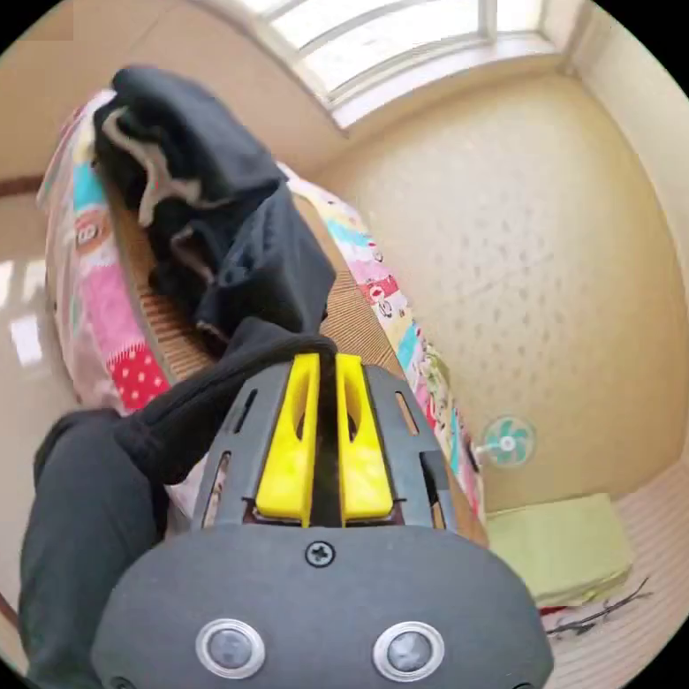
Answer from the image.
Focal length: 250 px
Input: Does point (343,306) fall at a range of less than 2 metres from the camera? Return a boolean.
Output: true
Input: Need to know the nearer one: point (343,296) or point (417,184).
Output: Point (343,296) is in front.
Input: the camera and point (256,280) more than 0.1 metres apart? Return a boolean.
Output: true
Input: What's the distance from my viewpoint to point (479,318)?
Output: That's 1.71 metres.
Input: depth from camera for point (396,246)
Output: Looks like 1.84 metres.
